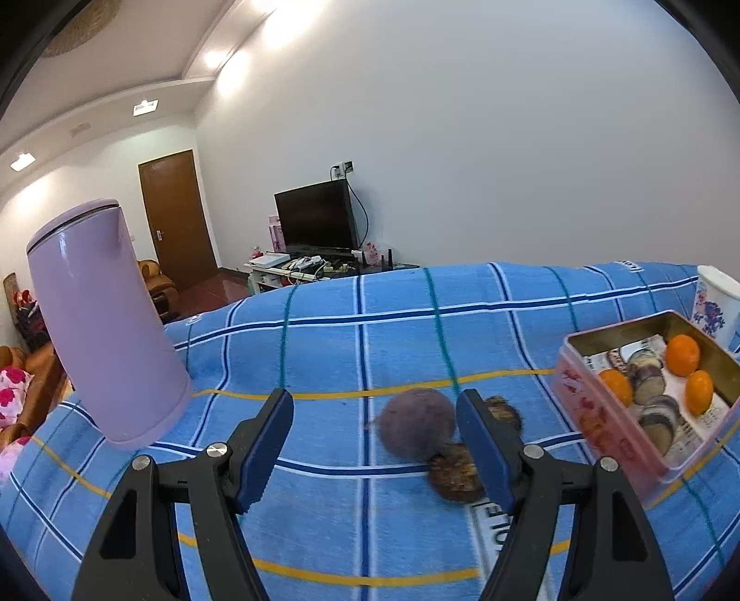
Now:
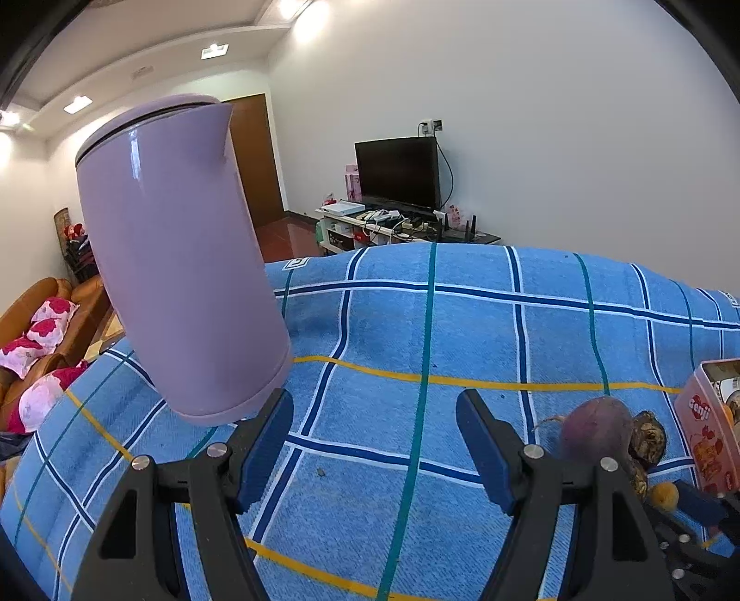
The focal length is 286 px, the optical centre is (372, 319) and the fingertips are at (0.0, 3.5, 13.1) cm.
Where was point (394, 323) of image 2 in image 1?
[259, 356]
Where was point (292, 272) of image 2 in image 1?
[192, 327]
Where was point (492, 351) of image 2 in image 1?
[335, 367]
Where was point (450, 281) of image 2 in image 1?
[300, 315]
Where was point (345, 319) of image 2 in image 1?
[226, 359]
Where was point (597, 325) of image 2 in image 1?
[445, 328]
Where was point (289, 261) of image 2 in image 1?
[190, 318]
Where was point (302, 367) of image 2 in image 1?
[197, 399]
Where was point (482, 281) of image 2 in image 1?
[327, 311]
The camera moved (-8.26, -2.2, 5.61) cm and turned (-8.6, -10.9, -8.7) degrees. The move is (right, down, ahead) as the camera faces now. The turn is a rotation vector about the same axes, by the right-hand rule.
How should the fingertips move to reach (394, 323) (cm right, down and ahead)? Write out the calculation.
Same point in image 1: (259, 356)
Lens distortion: too large to triangulate
Estimated depth ≈ 24.0 cm
Right of the camera = (x - centre x) × depth / focal length = (394 - 372) × 24.0 / 286 = 1.8 cm
Down from the camera = (y - centre y) × depth / focal length = (323 - 319) × 24.0 / 286 = 0.3 cm
From the fingertips = (right, down, depth) - fingertips = (1.8, 0.3, 24.0) - (0.0, 3.5, 13.1) = (1.8, -3.2, 10.9) cm
Between the fingers? no
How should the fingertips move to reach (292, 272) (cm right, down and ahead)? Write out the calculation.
Same point in image 1: (192, 327)
Lens distortion: too large to triangulate
Estimated depth ≈ 30.6 cm
Right of the camera ≈ -8.9 cm
Down from the camera ≈ -5.1 cm
From the fingertips = (right, down, depth) - fingertips = (-8.9, -5.1, 30.6) - (0.0, 3.5, 13.1) = (-8.9, -8.6, 17.5) cm
Between the fingers? no
